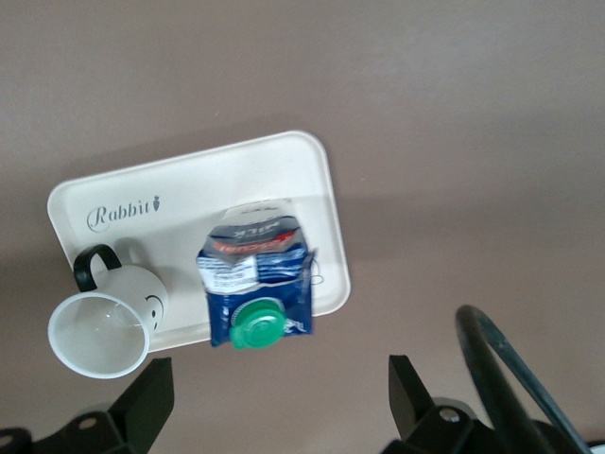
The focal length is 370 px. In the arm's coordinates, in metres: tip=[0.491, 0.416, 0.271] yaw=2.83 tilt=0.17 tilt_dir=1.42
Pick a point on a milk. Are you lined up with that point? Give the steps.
Milk: pixel (256, 274)
Spot straight below the gripper: (284, 260)
Error right in the picture ≈ -0.021 m
Error up in the picture ≈ -0.009 m
Picture right, in the arm's axes = (cos(yaw), sin(yaw)) = (cos(2.83), sin(2.83)) = (-0.952, 0.307)
Picture up, in the arm's axes = (-sin(yaw), cos(yaw)) = (-0.307, -0.952)
Move = error right × picture right + error up × picture up = -0.021 × (-0.952, 0.307) + (-0.009) × (-0.307, -0.952) = (0.023, 0.002) m
Target = tip + move = (0.491, 0.416) + (0.023, 0.002) = (0.514, 0.418) m
Length of the move = √(0.023² + 0.002²) = 0.023 m
Lined up (within 0.02 m)? 0.023 ≥ 0.02, so no
